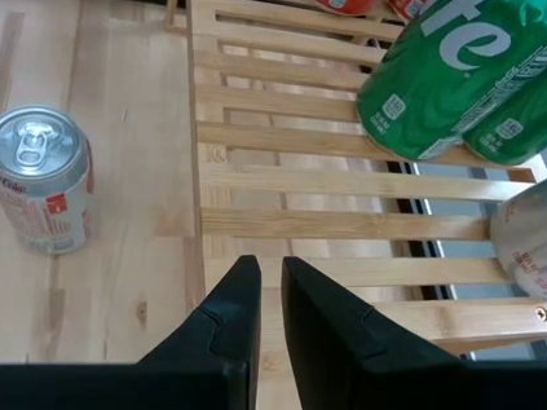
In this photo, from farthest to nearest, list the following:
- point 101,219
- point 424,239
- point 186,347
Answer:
point 101,219 → point 424,239 → point 186,347

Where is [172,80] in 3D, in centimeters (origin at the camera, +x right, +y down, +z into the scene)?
(-11.0, -13.5, 44.9)

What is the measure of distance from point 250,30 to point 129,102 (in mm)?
192

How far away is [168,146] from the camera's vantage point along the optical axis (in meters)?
0.412

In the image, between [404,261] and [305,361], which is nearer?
[305,361]

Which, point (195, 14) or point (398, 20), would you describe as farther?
point (398, 20)

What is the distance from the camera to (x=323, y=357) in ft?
0.239

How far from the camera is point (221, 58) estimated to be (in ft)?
0.849

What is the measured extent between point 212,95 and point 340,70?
0.098 meters

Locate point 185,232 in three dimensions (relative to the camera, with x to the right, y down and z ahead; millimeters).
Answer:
(-81, 25, 379)

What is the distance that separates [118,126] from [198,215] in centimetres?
23.9

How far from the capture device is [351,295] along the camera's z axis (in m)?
0.084

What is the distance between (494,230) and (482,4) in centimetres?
13.2

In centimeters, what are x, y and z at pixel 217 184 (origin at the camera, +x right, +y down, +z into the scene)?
(-3.0, -1.1, 21.9)

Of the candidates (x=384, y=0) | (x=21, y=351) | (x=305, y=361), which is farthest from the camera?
(x=384, y=0)

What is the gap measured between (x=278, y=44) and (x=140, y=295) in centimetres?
22.3

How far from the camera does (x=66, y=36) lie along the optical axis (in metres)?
0.428

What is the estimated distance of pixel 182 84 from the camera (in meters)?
0.451

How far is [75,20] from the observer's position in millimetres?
442

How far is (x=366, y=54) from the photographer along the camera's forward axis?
1.002 ft

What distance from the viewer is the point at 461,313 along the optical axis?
0.766 ft

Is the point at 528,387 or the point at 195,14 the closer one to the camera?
the point at 528,387

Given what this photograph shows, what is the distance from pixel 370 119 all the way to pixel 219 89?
0.091 meters
